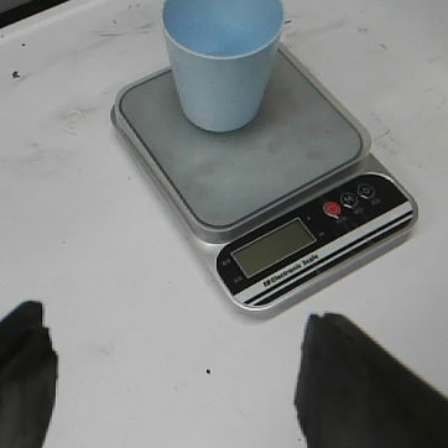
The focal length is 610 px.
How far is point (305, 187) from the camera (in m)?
0.403
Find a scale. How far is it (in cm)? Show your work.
Location: (287, 204)
Opposite edges: (180, 218), (346, 110)
Apparent size = √((346 - 180)² + (218 - 110)²) = 198 px
Real size ≈ 14.4 cm
Depth = focal length × real size / apparent size = 610 × 14.4 / 198 = 44.4 cm
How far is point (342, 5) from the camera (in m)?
0.547
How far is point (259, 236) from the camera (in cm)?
39.8
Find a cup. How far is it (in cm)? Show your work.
Location: (220, 19)
Opposite edges: (168, 53), (275, 53)
Apparent size = 275 - 168 = 107 px
Real size ≈ 6.4 cm
Depth = focal length × real size / apparent size = 610 × 6.4 / 107 = 36.5 cm
